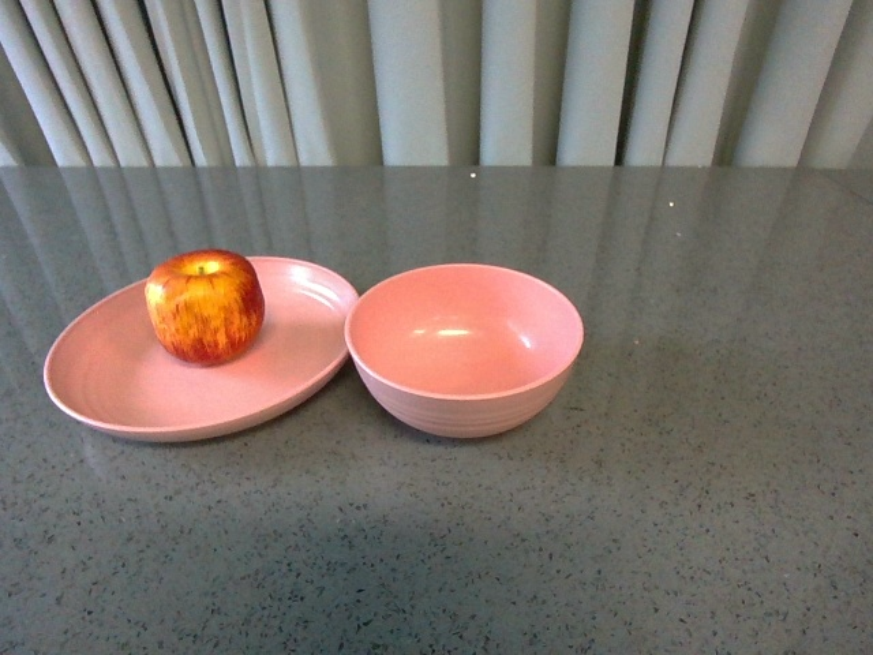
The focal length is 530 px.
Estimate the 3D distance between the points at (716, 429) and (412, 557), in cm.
19.2
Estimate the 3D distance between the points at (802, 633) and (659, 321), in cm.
23.3
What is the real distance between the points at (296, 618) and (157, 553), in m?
0.08
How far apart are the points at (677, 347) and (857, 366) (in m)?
0.12
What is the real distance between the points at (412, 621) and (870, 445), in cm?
27.6
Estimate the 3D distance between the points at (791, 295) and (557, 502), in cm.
30.2
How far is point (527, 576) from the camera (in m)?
0.24
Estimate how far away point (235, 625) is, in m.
0.22
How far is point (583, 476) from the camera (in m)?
0.28
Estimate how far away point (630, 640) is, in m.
0.21
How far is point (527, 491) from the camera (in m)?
0.28
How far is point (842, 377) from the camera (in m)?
0.35
